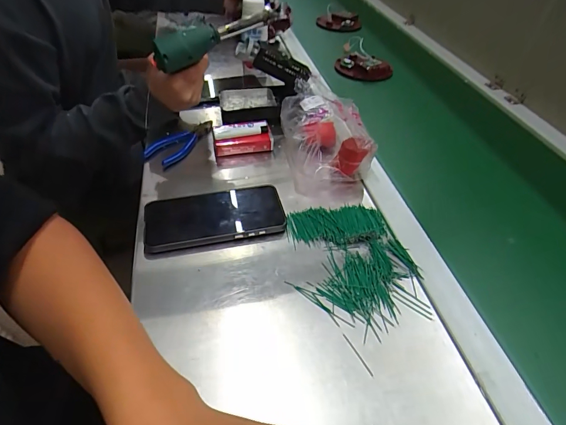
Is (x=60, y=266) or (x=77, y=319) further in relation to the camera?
(x=60, y=266)

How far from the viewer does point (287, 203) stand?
1.820ft

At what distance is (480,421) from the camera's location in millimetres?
294

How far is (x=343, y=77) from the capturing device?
0.80 metres

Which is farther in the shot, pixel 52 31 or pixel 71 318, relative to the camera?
pixel 52 31

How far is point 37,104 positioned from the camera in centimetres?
53.5

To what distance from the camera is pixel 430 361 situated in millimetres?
329

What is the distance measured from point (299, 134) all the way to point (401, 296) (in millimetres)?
251

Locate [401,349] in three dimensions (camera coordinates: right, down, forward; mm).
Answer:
(110, 127, 337)

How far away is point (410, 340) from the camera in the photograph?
0.34m

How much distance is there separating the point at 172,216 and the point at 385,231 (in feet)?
0.84

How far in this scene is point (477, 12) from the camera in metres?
1.26

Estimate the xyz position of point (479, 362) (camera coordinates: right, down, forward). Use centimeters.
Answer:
(17.8, 13.6, 32.9)

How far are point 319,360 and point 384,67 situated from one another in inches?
24.28

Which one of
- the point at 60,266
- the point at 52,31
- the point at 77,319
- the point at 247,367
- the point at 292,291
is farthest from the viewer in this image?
the point at 52,31

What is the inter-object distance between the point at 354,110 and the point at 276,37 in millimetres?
447

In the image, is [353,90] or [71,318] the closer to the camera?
[71,318]

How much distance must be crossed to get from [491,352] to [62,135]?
641 millimetres

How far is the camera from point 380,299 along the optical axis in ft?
1.22

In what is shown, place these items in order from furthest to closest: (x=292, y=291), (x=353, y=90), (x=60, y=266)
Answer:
(x=353, y=90) → (x=292, y=291) → (x=60, y=266)

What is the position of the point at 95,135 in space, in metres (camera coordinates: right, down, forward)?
(-0.302, -0.124, 0.586)

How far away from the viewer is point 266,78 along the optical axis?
2.429 feet
